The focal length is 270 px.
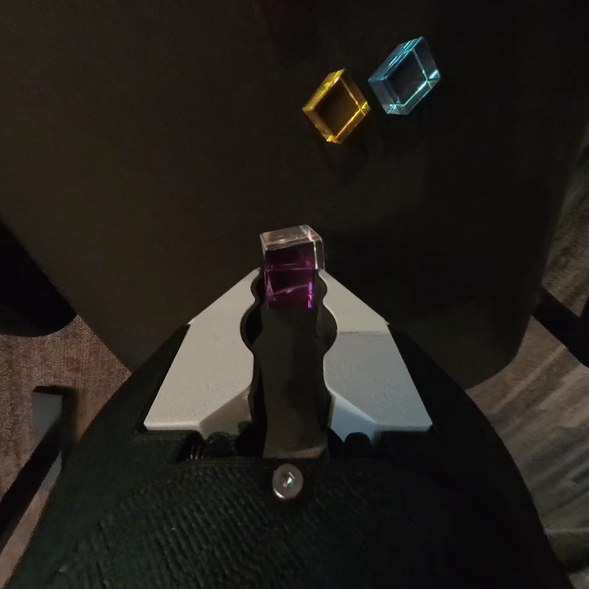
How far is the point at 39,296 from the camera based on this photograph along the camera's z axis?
0.41 metres

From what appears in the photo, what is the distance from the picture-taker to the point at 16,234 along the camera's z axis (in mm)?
188

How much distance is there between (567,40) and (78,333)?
0.98 metres

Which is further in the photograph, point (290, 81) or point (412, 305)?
point (412, 305)

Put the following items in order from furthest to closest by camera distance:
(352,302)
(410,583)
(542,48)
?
(542,48)
(352,302)
(410,583)

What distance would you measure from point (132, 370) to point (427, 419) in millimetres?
280

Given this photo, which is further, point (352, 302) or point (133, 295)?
point (133, 295)

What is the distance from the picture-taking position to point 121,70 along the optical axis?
0.14 m

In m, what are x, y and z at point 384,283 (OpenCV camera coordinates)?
(0.082, -0.010, 0.246)

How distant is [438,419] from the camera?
2.55 inches

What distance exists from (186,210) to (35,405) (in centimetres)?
101.2

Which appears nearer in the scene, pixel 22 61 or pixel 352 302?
pixel 352 302

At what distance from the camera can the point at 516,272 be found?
0.28 meters

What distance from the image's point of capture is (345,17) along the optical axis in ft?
0.48

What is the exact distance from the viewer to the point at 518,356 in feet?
3.53

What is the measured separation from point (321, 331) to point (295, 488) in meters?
0.06

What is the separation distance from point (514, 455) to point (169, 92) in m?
2.19

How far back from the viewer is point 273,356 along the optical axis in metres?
0.27

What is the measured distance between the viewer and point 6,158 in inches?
6.25

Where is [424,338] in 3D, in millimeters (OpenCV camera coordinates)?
(138, 47, 286)

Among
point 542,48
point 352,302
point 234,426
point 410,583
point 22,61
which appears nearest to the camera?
point 410,583

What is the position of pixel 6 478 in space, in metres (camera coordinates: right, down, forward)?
(-1.072, 0.685, 0.975)

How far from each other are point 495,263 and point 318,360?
0.20 meters
